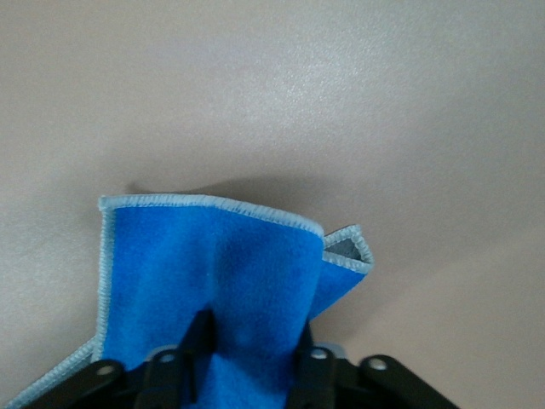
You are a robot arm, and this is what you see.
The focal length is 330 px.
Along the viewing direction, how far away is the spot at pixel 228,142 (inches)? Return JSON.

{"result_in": 6.6}

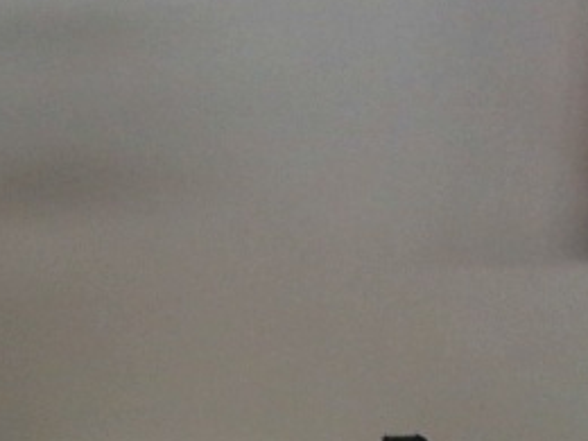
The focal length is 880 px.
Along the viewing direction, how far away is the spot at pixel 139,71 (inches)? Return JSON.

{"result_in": 22.9}

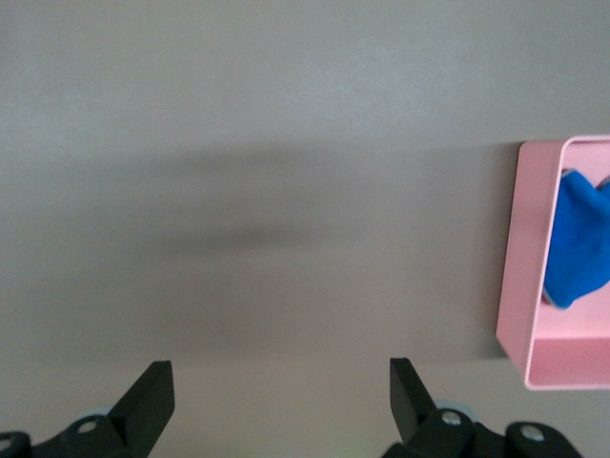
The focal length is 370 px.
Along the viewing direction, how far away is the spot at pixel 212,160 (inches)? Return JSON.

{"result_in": 19.7}

